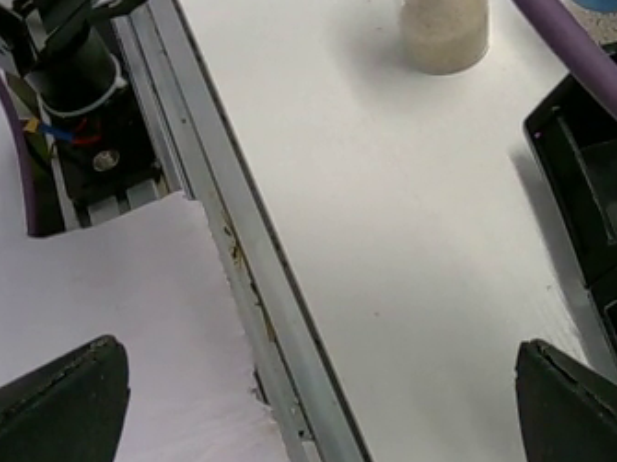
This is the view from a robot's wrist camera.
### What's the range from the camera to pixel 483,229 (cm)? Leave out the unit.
44.4

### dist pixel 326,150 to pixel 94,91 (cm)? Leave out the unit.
18.2

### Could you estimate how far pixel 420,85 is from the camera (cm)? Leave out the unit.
51.9

